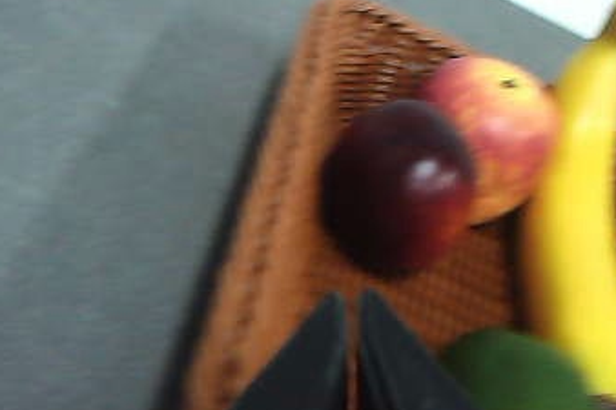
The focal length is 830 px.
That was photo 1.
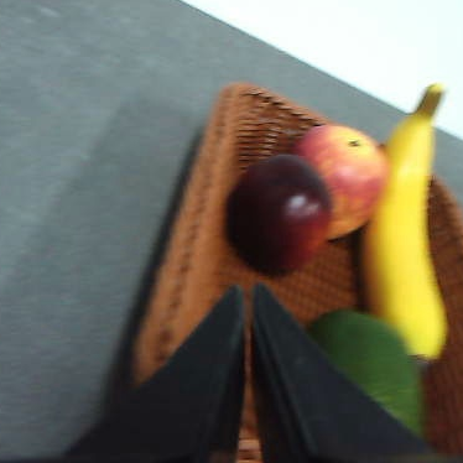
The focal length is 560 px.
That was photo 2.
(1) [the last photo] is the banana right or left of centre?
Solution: right
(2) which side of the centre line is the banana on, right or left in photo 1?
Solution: right
